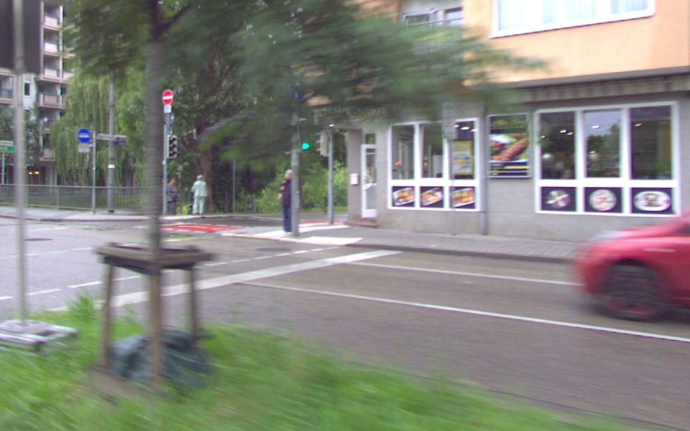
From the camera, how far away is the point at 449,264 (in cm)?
1198

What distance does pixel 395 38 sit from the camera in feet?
8.48

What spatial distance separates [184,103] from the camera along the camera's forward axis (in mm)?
25228

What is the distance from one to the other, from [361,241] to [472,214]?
287cm

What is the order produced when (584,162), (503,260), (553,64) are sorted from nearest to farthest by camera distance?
1. (553,64)
2. (503,260)
3. (584,162)

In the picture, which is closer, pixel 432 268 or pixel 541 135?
pixel 541 135

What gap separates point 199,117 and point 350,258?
15.7m

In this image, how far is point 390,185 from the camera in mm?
16712

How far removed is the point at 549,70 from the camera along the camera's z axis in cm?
315

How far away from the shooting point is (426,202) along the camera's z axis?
637 inches

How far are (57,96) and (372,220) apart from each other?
5634 centimetres

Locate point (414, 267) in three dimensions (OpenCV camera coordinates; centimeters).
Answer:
(127, 93, 1141)

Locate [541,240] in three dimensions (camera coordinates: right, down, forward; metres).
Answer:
(4.61, 0.56, 14.79)

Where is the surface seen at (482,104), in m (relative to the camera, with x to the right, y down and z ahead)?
(0.65, -0.51, 2.88)

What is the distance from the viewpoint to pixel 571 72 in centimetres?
309

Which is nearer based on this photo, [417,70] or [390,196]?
[417,70]

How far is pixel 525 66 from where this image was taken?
314 cm

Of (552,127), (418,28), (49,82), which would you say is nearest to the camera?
(418,28)

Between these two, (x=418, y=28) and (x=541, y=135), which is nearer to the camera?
(x=418, y=28)

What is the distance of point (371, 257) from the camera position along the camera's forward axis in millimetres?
13082

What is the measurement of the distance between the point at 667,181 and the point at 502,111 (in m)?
12.0

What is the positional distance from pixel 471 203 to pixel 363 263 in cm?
504

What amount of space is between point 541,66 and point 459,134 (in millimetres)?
22093
